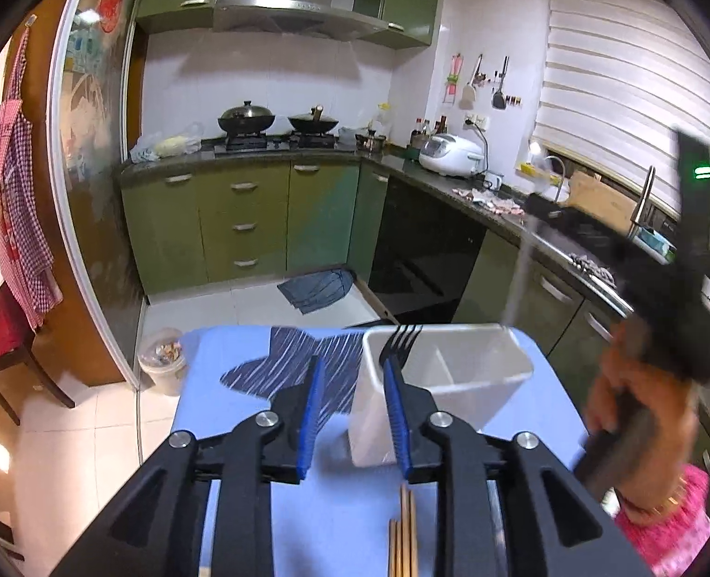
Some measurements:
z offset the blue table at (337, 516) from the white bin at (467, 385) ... 3.2 centimeters.
